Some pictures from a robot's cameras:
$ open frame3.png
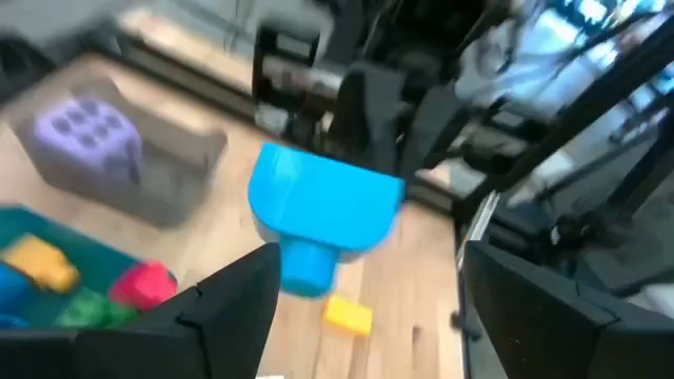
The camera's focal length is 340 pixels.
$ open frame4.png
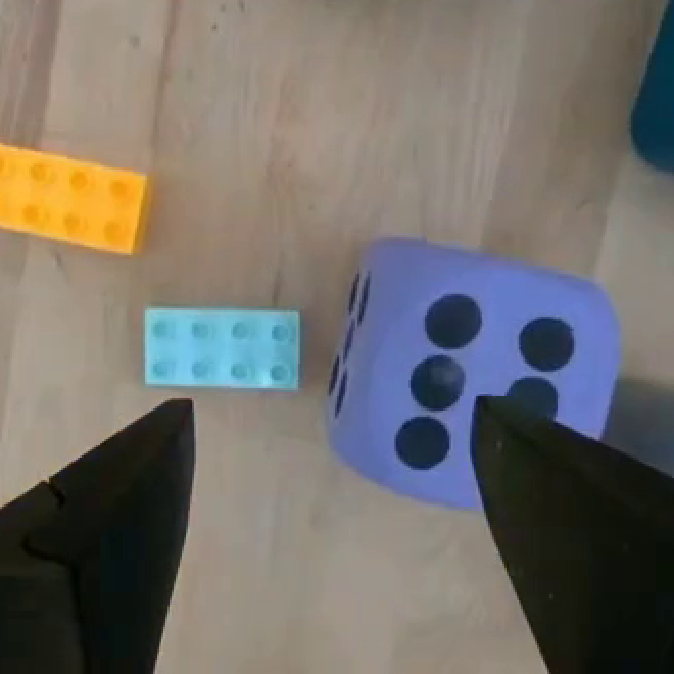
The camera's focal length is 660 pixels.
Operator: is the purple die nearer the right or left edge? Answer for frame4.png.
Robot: right
